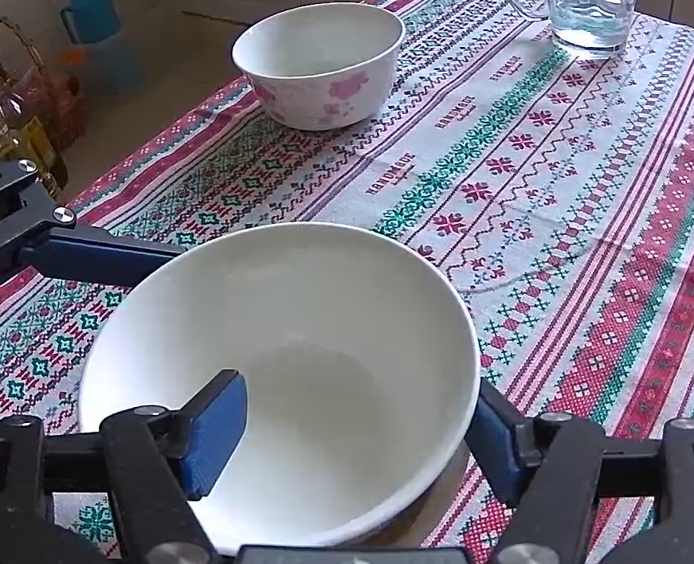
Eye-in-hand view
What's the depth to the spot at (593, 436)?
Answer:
approximately 9.1 centimetres
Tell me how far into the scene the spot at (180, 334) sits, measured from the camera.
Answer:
approximately 17.2 centimetres
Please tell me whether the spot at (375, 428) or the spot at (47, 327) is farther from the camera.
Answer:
the spot at (47, 327)
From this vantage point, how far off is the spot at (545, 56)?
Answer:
approximately 40.8 centimetres
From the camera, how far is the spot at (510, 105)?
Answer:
approximately 36.7 centimetres
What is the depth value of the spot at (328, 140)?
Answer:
approximately 36.5 centimetres
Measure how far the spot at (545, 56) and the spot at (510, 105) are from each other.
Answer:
approximately 8.0 centimetres
